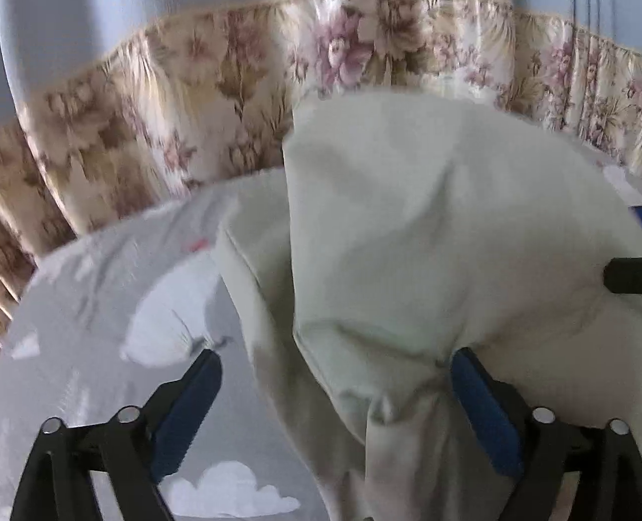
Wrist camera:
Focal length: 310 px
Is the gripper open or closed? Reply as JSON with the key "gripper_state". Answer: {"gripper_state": "open"}
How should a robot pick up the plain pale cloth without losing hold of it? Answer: Pinch a raised fold or a loose edge firmly and lift slowly so the fabric doesn't slip or snag.
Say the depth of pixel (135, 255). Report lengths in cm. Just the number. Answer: 31.2
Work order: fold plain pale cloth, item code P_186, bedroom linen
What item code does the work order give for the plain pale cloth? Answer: The work order gives the item code P_186.
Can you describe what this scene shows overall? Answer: A plain, pale grey-green cloth lies bunched up on grey fabric printed with white shapes, including clouds. Behind it hangs a gathered floral fabric in cream, pink and brown, with light blue material above. Black gripper fingers with blue pads reach in from the bottom of the view.
